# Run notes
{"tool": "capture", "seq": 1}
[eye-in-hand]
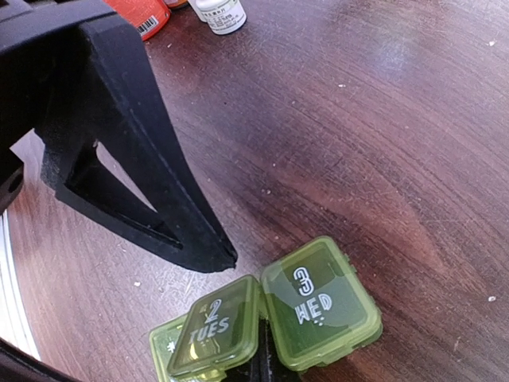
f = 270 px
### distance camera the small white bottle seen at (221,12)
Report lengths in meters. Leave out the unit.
0.165

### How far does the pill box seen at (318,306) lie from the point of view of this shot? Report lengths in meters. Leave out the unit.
0.068

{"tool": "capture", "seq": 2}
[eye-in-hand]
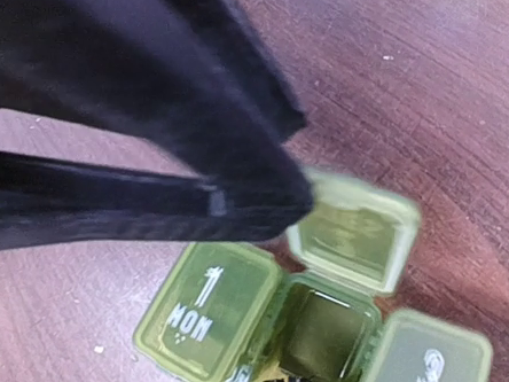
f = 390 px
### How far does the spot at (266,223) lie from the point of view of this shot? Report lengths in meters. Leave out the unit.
0.064

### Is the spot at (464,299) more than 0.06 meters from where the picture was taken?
yep

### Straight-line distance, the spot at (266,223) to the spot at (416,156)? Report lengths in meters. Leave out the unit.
0.078

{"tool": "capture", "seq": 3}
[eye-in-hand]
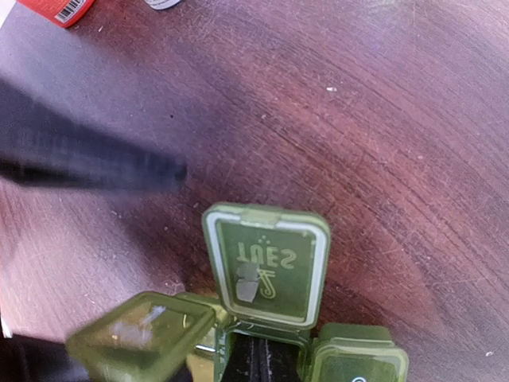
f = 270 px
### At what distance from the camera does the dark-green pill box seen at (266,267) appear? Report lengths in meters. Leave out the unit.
0.064

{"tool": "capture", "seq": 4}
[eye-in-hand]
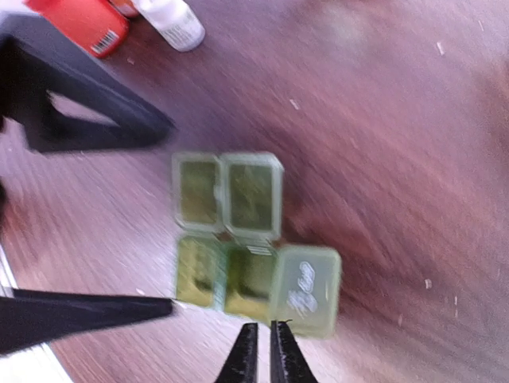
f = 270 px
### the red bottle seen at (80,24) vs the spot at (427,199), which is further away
red bottle seen at (80,24)

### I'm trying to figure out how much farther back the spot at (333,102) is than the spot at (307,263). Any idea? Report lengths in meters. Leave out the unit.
0.041

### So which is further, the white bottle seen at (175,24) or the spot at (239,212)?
white bottle seen at (175,24)

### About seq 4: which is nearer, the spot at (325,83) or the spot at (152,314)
spot at (152,314)

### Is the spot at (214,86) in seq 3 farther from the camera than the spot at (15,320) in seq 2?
nope

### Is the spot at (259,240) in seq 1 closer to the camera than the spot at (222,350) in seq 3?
nope

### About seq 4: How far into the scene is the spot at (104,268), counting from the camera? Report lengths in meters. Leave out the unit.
0.179

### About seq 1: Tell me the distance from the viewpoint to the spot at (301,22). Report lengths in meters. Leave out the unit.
0.163

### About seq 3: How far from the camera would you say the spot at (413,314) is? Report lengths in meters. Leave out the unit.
0.082

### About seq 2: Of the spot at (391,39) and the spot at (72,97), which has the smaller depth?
spot at (72,97)

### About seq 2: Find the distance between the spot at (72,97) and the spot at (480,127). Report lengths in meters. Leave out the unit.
0.124

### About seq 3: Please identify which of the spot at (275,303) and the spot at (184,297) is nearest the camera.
spot at (275,303)

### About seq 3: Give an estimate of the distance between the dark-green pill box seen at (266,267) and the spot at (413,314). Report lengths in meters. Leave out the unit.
0.065

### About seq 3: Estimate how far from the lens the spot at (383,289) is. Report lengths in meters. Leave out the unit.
0.086

